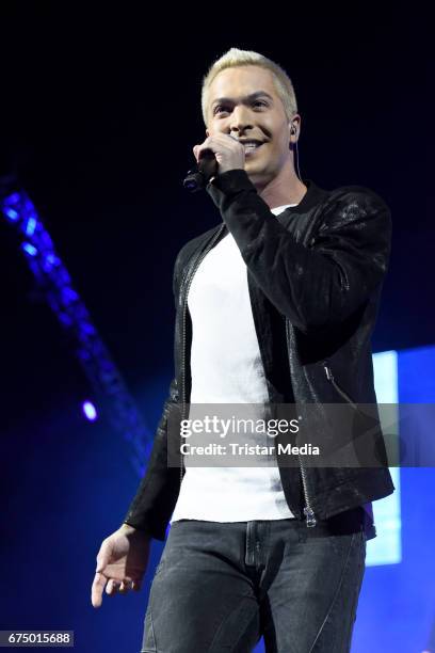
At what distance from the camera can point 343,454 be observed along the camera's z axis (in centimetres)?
300

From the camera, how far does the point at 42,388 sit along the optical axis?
10.6 m

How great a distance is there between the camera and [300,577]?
291 cm

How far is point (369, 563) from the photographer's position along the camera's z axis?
8.01 meters

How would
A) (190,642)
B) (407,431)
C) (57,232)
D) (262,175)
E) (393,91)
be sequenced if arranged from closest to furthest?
(190,642) < (262,175) < (407,431) < (393,91) < (57,232)

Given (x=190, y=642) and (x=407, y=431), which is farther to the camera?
(x=407, y=431)

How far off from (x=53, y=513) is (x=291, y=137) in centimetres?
694

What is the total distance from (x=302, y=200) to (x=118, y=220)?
22.6ft

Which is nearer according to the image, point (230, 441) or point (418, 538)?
point (230, 441)

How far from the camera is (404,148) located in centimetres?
847

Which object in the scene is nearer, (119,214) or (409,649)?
(409,649)

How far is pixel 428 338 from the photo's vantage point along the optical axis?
26.9ft

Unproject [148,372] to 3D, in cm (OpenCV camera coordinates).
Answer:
(-39, 26, 1073)

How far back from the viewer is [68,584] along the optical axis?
34.2ft

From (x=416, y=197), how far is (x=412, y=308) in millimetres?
497

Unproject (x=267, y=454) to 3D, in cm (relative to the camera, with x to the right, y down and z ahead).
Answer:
(8, 21, 312)

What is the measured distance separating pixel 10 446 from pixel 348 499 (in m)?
7.63

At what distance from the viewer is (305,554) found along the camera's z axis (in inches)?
115

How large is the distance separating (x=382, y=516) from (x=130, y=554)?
418cm

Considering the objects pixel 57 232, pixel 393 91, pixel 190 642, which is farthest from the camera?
pixel 57 232

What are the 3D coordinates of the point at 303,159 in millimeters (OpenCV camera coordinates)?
(407, -792, 8953)

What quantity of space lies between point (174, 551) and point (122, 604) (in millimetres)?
7512

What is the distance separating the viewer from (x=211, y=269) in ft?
11.6
